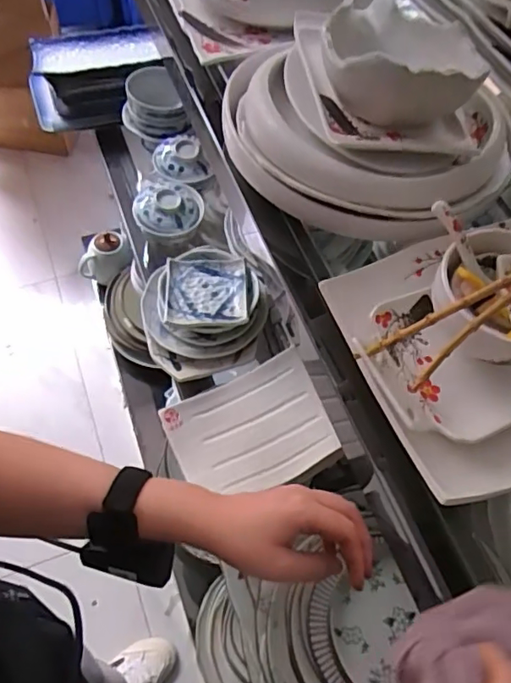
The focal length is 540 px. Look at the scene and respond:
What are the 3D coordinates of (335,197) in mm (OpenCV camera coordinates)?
(76, -137, 516)

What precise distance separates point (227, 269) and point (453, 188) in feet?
1.375

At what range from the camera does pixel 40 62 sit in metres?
1.116

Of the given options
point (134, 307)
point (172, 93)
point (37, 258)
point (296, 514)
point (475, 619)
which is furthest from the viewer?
point (37, 258)

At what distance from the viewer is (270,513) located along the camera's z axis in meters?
0.380

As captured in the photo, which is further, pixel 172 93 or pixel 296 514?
pixel 172 93

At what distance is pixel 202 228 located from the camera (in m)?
1.528

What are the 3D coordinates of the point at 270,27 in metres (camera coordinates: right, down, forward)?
(0.020, -0.415, 0.715)

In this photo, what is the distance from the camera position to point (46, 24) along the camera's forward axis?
5.218 ft

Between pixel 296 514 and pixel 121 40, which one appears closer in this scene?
pixel 296 514

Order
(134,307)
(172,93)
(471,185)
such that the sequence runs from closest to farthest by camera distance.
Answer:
(471,185) < (172,93) < (134,307)

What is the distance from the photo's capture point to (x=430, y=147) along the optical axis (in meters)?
0.506

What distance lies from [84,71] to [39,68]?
0.344 feet

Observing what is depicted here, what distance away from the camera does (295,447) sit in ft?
2.166

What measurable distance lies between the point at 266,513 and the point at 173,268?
55.7cm

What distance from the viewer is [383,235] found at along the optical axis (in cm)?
54.6

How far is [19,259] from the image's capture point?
191.9 cm

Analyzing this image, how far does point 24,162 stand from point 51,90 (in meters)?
1.079

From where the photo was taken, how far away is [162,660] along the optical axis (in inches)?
46.15

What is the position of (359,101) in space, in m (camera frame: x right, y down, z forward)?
(0.098, -0.226, 0.508)

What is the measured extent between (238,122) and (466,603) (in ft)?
1.647

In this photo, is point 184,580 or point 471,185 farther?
point 184,580

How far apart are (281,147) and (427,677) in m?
0.443
